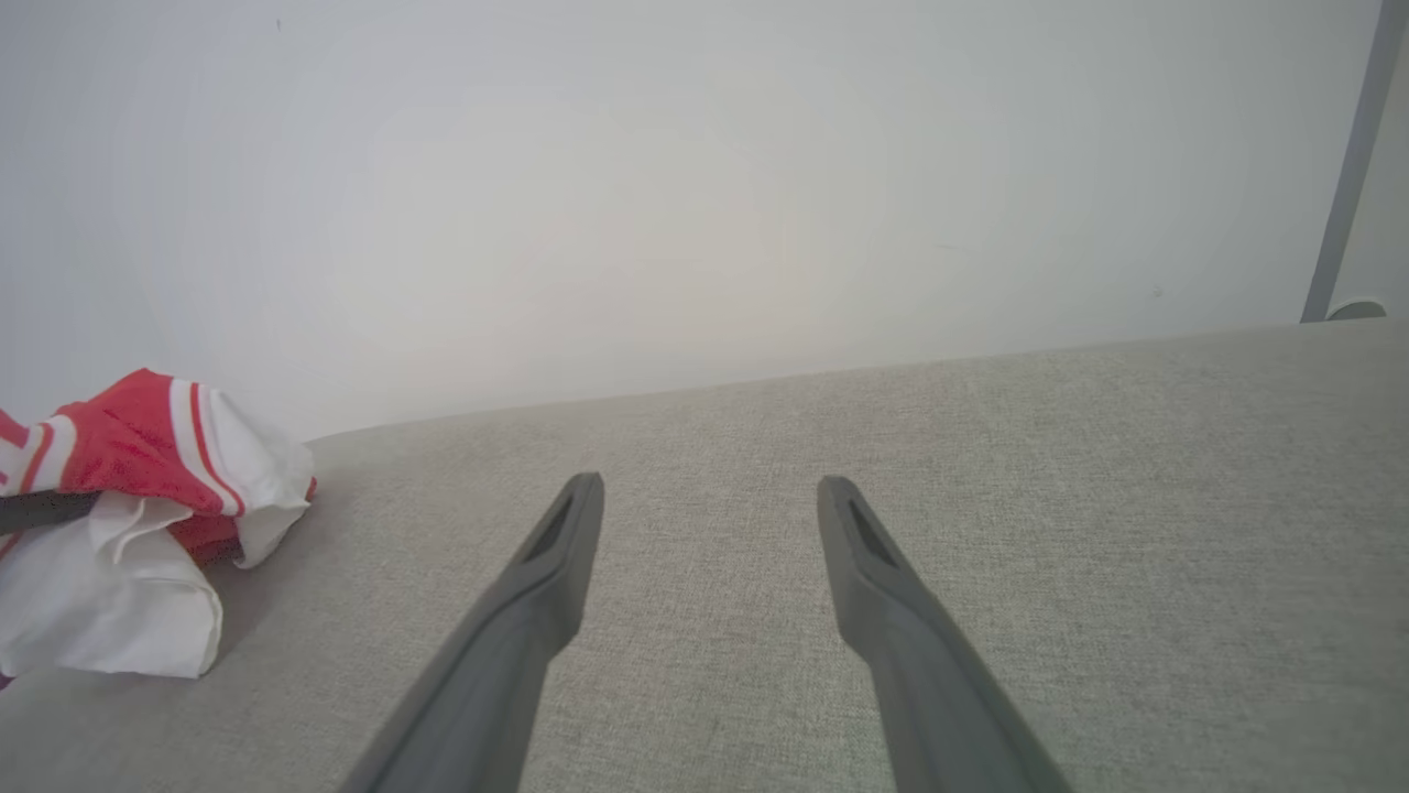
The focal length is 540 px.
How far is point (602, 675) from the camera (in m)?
0.193
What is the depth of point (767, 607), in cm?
19.5
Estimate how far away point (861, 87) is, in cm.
36.7
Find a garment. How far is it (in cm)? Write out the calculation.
Position in the image: (203, 477)
Edges: (157, 375), (157, 673)
Span in the image = 673 − 375 = 298 px
True span ≈ 15.2 cm
Distance = focal length × true span ÷ span in the image = 540 × 15.2 ÷ 298 = 27.5 cm
